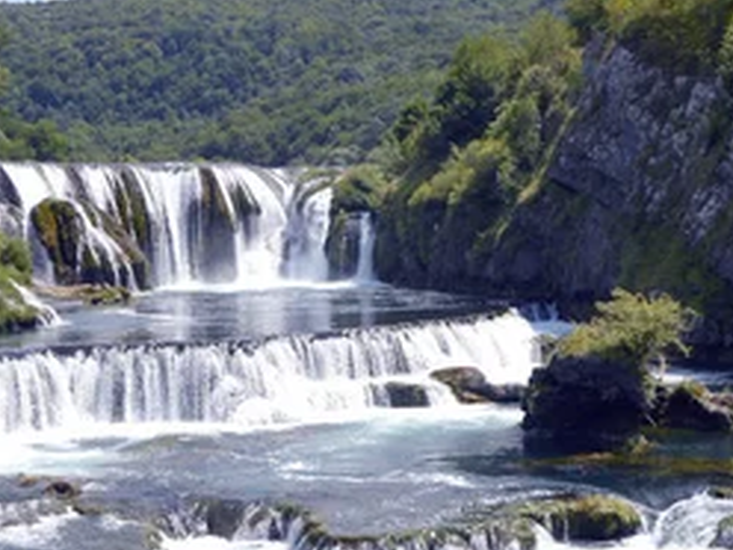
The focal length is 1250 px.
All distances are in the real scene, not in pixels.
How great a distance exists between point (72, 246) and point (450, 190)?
745 inches

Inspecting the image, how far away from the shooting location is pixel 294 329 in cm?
4565

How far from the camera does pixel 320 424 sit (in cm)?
3470

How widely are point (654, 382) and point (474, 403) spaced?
261 inches

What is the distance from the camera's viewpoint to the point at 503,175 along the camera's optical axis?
5904 centimetres

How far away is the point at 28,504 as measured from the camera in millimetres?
24240

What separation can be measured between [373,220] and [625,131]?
71.8ft

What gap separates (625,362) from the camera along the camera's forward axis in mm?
31333

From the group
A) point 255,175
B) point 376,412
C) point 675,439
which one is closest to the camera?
point 675,439

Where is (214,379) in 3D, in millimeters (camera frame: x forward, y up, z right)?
(35573, -3017, -4357)

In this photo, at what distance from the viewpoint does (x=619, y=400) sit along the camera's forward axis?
104 feet

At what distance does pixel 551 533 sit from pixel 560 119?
1473 inches

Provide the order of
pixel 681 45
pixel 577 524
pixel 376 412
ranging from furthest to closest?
pixel 681 45, pixel 376 412, pixel 577 524

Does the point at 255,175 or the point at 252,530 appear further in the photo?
the point at 255,175

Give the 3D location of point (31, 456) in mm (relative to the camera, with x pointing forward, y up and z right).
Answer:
(30433, -4484, -8269)

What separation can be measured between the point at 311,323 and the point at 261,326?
207cm

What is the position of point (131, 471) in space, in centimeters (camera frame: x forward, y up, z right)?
(2846, -453, -542)

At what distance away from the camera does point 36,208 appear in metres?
61.4

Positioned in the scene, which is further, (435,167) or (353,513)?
(435,167)

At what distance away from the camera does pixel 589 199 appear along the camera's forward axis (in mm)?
53595

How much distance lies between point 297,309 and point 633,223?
1481cm

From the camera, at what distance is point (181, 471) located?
2845 centimetres

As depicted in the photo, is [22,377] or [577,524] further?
[22,377]
